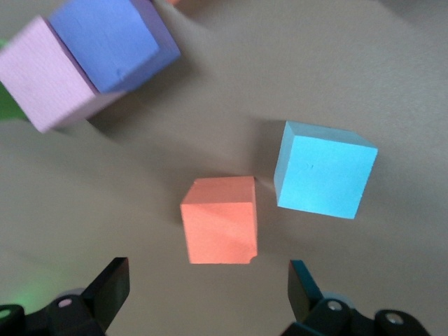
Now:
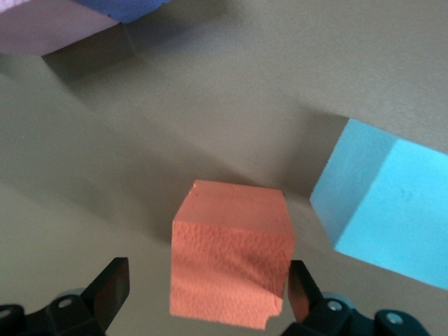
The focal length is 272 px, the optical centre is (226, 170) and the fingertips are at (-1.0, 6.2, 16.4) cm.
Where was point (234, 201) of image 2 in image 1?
[219, 188]
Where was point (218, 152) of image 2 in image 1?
[207, 158]
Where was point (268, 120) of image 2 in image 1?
[234, 131]
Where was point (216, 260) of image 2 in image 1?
[211, 224]
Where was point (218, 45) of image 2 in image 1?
[192, 92]
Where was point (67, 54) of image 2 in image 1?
[101, 115]
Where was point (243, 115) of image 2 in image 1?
[218, 132]
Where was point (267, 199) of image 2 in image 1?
[241, 183]
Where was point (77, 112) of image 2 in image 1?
[113, 149]
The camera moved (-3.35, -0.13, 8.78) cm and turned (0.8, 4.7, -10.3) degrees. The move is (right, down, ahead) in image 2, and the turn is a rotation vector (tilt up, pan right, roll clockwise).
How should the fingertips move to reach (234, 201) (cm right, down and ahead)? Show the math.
In image 1: (219, 188)
Lens distortion: small
With the camera's turn undone = (219, 188) rotated by (-0.8, -4.7, 10.3) degrees = (193, 188)
Shift in x = 193 − 234 = -41 px
Pixels from centre = 193 − 226 = -33 px
Depth = (focal length × move right − pixels from centre × move ahead) / shift = (272 × (-3.35) − (-33) × 8.78) / (-41) = (-911.2 − (-289.74)) / (-41) = -621.46 / (-41) = 15.2 cm
Right of the camera = (x − centre x) × depth / focal length = (234 − 226) × 15.2 / 272 = 0.4 cm
Down from the camera = (y − centre y) × depth / focal length = (201 − 170) × 15.2 / 272 = 1.7 cm
From the fingertips = (right, down, depth) − fingertips = (0.4, 1.7, 15.2) − (-1.0, 6.2, 16.4) = (1.4, -4.5, -1.2) cm
Between the fingers? no
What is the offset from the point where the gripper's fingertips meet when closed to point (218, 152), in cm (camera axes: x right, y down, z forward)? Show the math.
In image 1: (207, 158)
Lens distortion: small
With the camera's turn undone = (207, 158) rotated by (-0.8, -4.7, 10.3) degrees = (187, 156)
Shift in x = 187 − 218 = -31 px
Pixels from centre = 187 − 226 = -39 px
Depth = (focal length × move right − pixels from centre × move ahead) / shift = (272 × (-3.35) − (-39) × 8.78) / (-31) = (-911.2 − (-342.42)) / (-31) = -568.78 / (-31) = 18.3 cm
Right of the camera = (x − centre x) × depth / focal length = (218 − 226) × 18.3 / 272 = -0.5 cm
Down from the camera = (y − centre y) × depth / focal length = (152 − 170) × 18.3 / 272 = -1.2 cm
From the fingertips = (right, down, depth) − fingertips = (-0.5, -1.2, 18.3) − (-1.0, 6.2, 16.4) = (0.5, -7.4, 1.9) cm
Between the fingers? no
